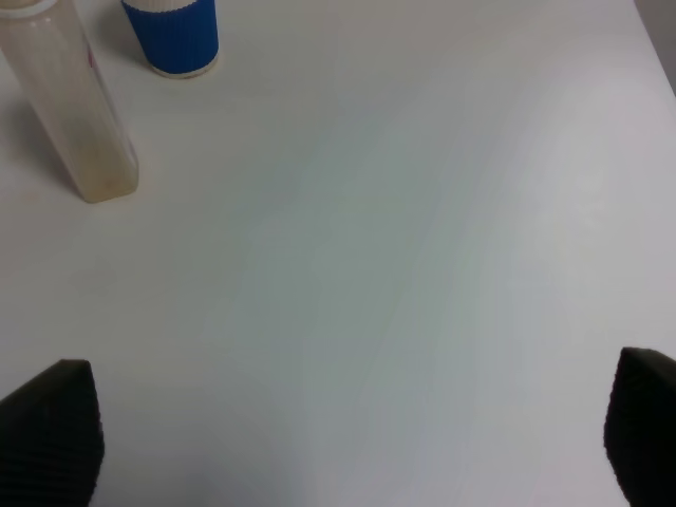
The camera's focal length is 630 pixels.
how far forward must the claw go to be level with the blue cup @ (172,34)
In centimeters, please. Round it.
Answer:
39 centimeters ahead.
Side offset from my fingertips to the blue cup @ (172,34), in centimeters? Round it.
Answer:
Something like 12 centimeters to the left.
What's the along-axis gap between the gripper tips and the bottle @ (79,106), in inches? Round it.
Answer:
About 10 inches along the axis.
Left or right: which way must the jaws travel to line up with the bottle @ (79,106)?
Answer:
Looks like left.
